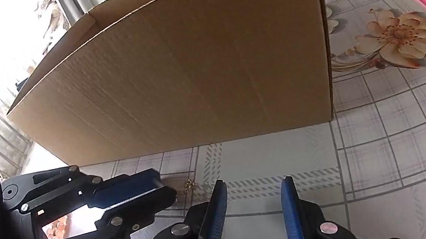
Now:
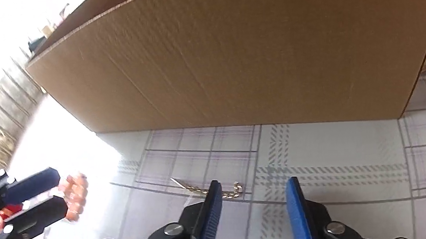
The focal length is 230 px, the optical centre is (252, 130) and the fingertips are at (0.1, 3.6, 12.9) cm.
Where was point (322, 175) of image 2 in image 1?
[250, 188]
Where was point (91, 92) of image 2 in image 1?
[61, 133]
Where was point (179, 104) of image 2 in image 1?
[127, 137]
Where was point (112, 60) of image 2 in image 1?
[66, 107]
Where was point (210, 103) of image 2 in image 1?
[150, 133]
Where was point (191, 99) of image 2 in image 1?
[133, 131]
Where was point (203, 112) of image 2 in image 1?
[148, 142]
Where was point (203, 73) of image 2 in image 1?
[131, 110]
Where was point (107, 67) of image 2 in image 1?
[64, 112]
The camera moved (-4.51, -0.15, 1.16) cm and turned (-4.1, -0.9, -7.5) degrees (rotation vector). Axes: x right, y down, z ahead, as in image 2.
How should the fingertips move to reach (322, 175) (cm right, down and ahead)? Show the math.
Match in image 1: (250, 188)
Lens distortion: small
Corrected for the turn = (250, 188) rotated by (4.1, 0.9, 7.5) degrees = (247, 170)
Shift in x = 247 - 322 = -75 px
Pixels from centre = 247 - 252 = -5 px
Depth = (focal length * move right - pixels from centre * move ahead) / shift = (230 * (-4.51) - (-5) * 1.16) / (-75) = (-1037.3 - (-5.8)) / (-75) = -1031.5 / (-75) = 13.8 cm
Right of the camera ~ 4.4 cm
Down from the camera ~ 2.8 cm
From the fingertips = (right, down, depth) - fingertips = (4.4, 2.8, 13.8) - (0.1, 3.6, 12.9) = (4.3, -0.8, 0.9) cm
Between the fingers? maybe
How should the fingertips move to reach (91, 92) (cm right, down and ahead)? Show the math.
Match in image 1: (61, 133)
Lens distortion: too large to triangulate
Depth ~ 14.5 cm
Right of the camera ~ -12.5 cm
Down from the camera ~ -3.0 cm
From the fingertips = (right, down, depth) - fingertips = (-12.5, -3.0, 14.5) - (0.1, 3.6, 12.9) = (-12.6, -6.6, 1.6) cm
Between the fingers? no
